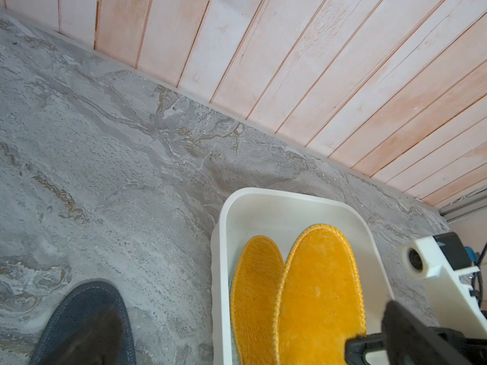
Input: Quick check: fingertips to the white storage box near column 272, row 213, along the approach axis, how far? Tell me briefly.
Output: 23.1 centimeters in the pointing direction.
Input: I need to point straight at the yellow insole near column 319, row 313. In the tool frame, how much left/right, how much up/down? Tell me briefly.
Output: Shift 5.5 centimeters to the right and 10.7 centimeters down.
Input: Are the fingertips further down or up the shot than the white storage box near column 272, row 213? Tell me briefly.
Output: The fingertips are further down in the shot.
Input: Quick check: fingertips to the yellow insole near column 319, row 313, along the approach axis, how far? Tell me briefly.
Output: 7.7 centimeters in the pointing direction.
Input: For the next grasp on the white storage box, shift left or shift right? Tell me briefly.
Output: Pretty sure it's right.
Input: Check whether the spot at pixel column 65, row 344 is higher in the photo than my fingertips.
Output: No.
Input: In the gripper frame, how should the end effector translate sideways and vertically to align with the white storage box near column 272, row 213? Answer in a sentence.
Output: The gripper should go 2.8 centimeters to the right and 12.8 centimeters down.
